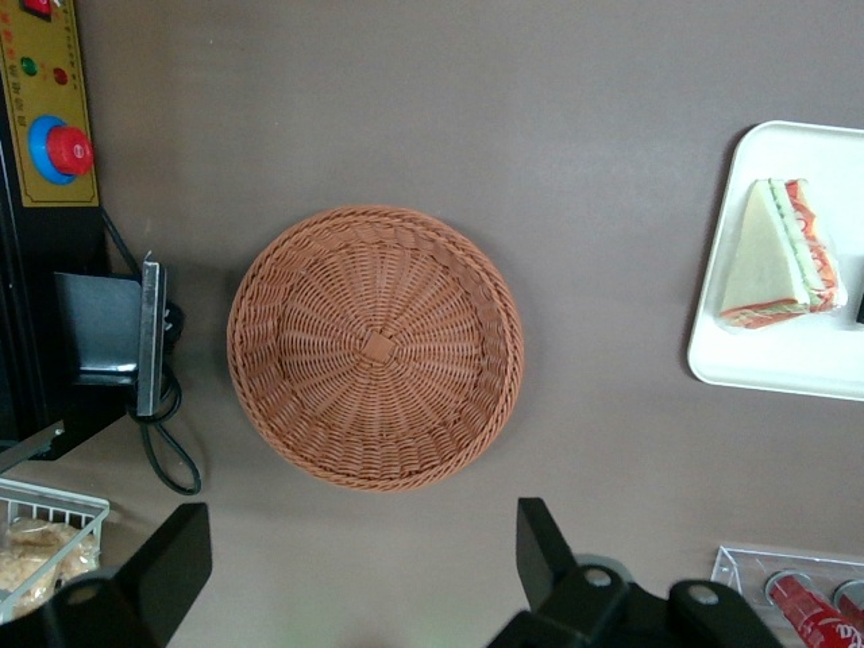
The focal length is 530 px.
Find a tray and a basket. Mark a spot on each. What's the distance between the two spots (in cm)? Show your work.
Tray: pixel (812, 354), depth ≈ 55.2 cm
Basket: pixel (375, 330), depth ≈ 54.9 cm
Gap in the image plane ≈ 46.3 cm
Depth gap = 55.2 - 54.9 = 0.3 cm
Straight-line distance = √(gap in the image plane² + depth gap²) = √(46.3² + 0.3²) = 46.3 cm
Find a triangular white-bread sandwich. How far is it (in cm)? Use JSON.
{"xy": [785, 276], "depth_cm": 44.5}
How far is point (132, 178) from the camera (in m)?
0.533
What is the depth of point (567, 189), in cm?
52.1
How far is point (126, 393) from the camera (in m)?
0.537
